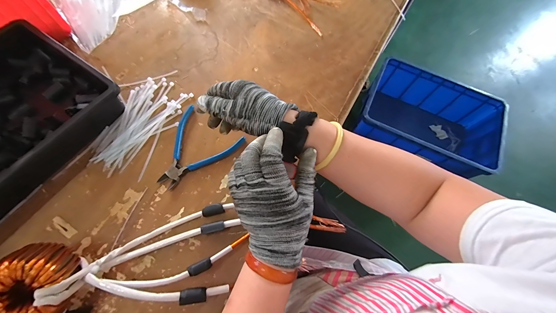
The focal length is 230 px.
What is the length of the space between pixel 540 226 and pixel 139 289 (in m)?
0.409

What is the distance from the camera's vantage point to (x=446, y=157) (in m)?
0.978

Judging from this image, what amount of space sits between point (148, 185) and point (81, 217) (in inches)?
4.05

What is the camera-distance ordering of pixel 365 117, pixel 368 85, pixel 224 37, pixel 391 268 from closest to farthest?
pixel 391 268 → pixel 224 37 → pixel 365 117 → pixel 368 85

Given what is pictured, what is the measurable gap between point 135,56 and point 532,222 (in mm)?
623

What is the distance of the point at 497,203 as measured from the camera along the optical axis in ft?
0.736

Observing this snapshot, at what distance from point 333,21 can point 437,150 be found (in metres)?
0.737

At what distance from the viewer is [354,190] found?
1.042 feet

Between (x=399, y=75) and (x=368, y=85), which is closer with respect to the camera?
(x=399, y=75)

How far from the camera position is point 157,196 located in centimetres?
36.9

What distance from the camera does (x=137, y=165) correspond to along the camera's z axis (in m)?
0.385

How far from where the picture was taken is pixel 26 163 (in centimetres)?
34.7

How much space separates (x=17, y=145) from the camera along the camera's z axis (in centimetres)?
36.2

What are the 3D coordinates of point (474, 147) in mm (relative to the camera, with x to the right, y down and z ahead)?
(939, -42, 1123)

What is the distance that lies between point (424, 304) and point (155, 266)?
32.8 cm

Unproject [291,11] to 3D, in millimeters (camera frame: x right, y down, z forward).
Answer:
(30, -330, 535)

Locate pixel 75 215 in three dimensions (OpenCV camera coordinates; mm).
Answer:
(-304, 89, 353)

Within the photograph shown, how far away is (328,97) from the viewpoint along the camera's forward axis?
1.499ft

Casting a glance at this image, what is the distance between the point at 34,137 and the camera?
1.221 feet

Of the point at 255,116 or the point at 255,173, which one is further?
the point at 255,116

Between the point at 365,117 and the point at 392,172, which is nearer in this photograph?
the point at 392,172

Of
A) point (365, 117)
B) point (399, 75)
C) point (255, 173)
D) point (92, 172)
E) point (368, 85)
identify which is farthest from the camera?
point (368, 85)

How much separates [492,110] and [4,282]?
1597 mm
